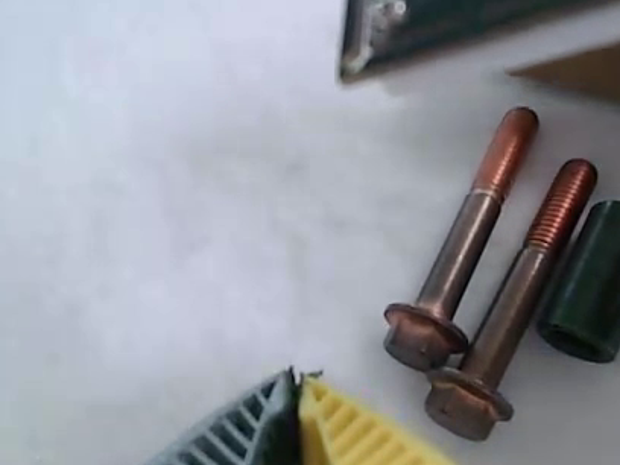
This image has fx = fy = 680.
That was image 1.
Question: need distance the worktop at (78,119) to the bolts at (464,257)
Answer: 122 mm

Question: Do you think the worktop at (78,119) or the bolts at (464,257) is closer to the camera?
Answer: The bolts

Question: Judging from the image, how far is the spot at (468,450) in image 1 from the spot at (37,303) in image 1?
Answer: 118 mm

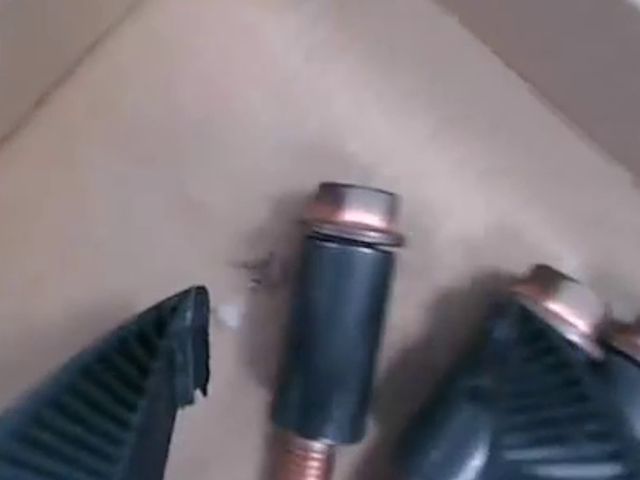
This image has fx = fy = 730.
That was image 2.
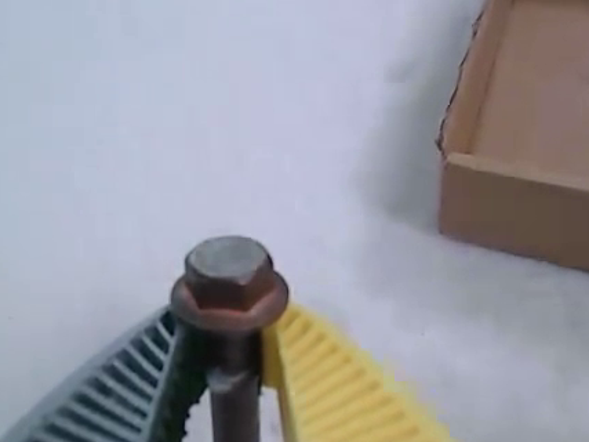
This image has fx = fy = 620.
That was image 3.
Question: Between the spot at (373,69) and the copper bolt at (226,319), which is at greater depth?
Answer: The spot at (373,69)

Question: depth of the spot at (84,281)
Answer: 226 mm

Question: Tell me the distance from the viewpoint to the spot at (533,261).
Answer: 207 mm

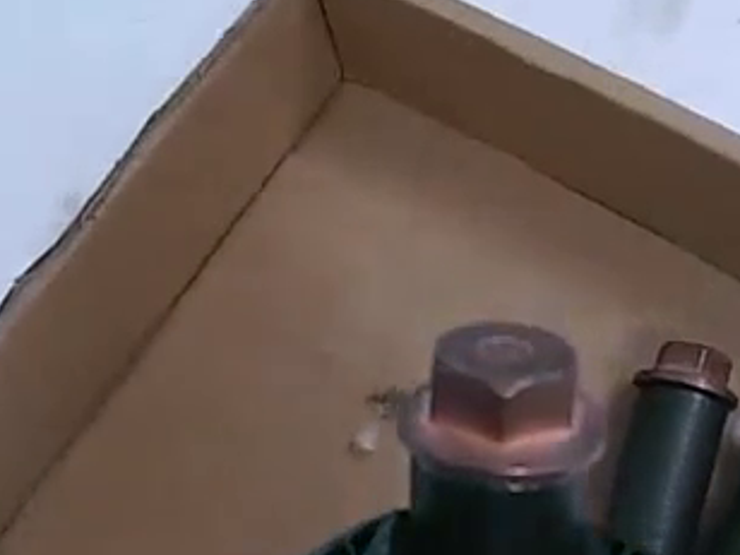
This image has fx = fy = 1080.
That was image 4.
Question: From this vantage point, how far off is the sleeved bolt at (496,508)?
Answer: 109 mm

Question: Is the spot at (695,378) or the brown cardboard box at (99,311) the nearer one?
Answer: The spot at (695,378)

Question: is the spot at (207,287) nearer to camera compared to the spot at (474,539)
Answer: No

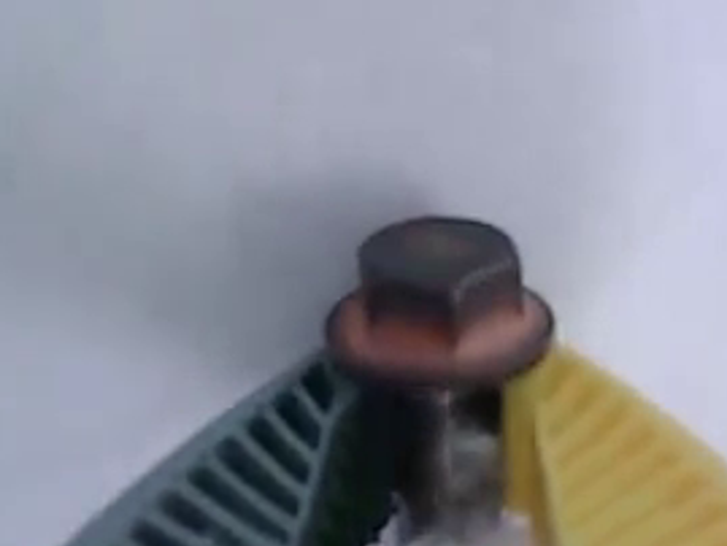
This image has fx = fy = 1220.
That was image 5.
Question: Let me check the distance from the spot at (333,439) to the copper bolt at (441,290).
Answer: 16 mm

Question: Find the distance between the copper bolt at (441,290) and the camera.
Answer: 110 mm

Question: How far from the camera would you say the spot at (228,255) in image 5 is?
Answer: 131 mm

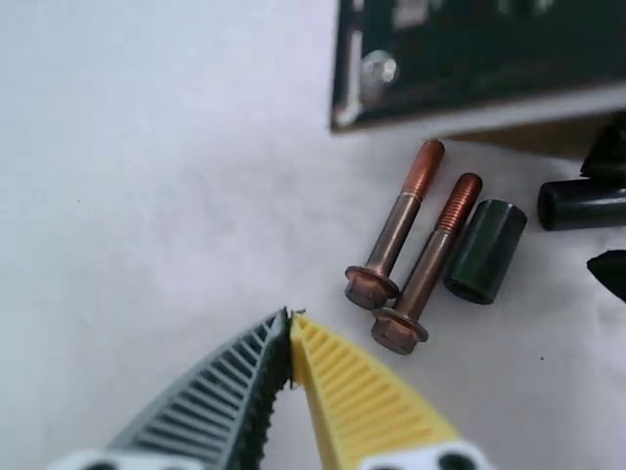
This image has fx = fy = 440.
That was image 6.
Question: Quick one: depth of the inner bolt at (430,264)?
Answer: 155 mm

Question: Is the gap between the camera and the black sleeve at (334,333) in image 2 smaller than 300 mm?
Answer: Yes

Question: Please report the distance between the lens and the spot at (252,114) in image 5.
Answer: 125 mm

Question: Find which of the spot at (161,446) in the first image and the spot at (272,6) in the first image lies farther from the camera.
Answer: The spot at (272,6) in the first image

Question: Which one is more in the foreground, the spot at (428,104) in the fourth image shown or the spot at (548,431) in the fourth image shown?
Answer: The spot at (548,431) in the fourth image shown

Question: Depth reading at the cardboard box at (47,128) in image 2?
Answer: 149 mm

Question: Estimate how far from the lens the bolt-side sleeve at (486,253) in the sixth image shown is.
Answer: 146 mm

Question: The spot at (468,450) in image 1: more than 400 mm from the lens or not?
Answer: No

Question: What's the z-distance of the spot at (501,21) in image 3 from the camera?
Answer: 245 mm

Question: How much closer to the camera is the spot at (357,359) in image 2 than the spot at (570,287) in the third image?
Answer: 62 mm

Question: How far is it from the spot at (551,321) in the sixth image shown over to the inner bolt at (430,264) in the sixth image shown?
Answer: 44 mm

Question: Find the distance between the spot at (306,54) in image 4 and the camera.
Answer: 258 mm

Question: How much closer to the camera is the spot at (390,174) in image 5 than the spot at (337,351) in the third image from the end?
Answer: 123 mm

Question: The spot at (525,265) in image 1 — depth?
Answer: 155 mm

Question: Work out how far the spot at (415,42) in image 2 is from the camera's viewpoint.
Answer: 154 mm

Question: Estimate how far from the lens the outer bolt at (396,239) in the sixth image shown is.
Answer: 161 mm

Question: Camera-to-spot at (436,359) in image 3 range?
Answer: 194 mm

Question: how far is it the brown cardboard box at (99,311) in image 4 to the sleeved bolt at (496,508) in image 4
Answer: 149 mm

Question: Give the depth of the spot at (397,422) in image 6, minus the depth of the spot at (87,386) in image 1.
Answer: -88 mm

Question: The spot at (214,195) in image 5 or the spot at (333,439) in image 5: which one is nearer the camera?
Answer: The spot at (333,439) in image 5

